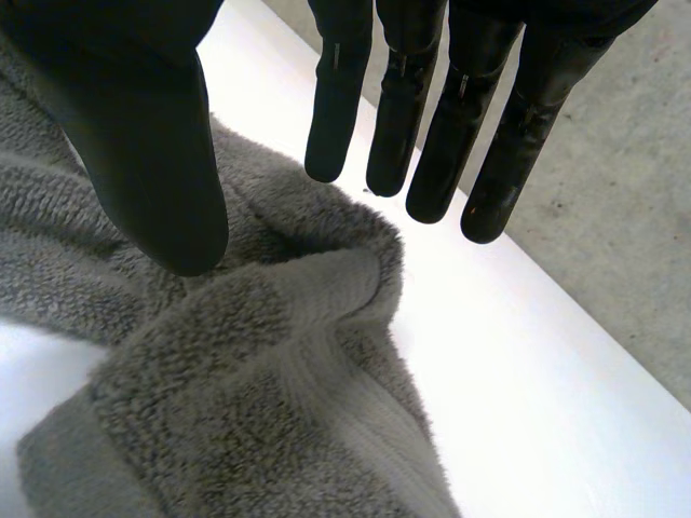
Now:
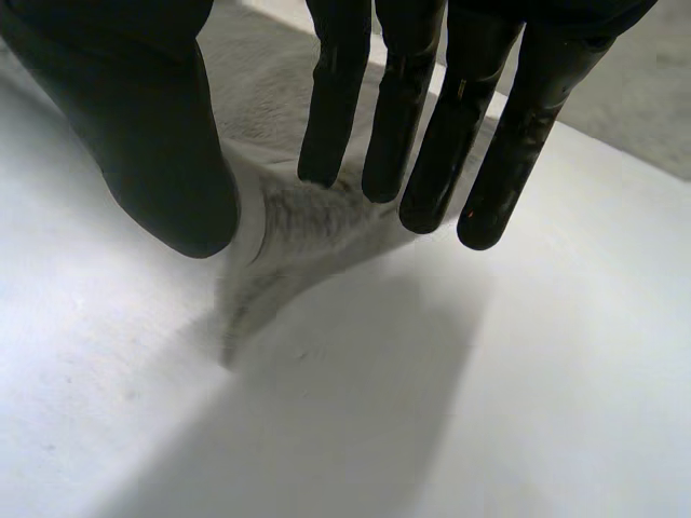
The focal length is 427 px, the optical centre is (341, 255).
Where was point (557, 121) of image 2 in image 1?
[591, 318]
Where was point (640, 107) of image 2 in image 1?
[673, 335]
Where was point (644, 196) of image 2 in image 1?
[660, 428]
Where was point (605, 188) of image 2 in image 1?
[625, 407]
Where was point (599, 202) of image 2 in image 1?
[619, 423]
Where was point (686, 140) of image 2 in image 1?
out of view
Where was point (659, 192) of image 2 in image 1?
[675, 427]
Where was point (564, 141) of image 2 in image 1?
[594, 343]
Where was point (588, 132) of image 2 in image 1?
[617, 338]
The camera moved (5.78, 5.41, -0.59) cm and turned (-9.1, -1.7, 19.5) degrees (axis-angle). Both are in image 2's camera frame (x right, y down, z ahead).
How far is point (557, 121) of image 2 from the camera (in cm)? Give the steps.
Same point in image 1: (591, 318)
Lens distortion: small
Corrected for the turn = (591, 318) rotated by (9.1, 1.7, -19.5) degrees = (605, 161)
Disparity in x = 605 - 557 = 48 px
Pixels from centre = 605 - 341 = 264 px
Depth = (focal length · move right - pixels from centre · move ahead) / disparity = (427 · 5.78 - 264 · (-0.59)) / 48 = (2468.06 - (-155.76)) / 48 = 2623.82 / 48 = 54.7 cm
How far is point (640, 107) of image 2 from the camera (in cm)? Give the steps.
Same point in image 1: (673, 335)
Lens distortion: small
Corrected for the turn = (673, 335) rotated by (9.1, 1.7, -19.5) degrees = (691, 149)
Disparity in x = 691 - 640 = 51 px
Pixels from centre = 691 - 341 = 350 px
Depth = (focal length · move right - pixels from centre · move ahead) / disparity = (427 · 5.78 - 350 · (-0.59)) / 51 = (2468.06 - (-206.5)) / 51 = 2674.56 / 51 = 52.4 cm
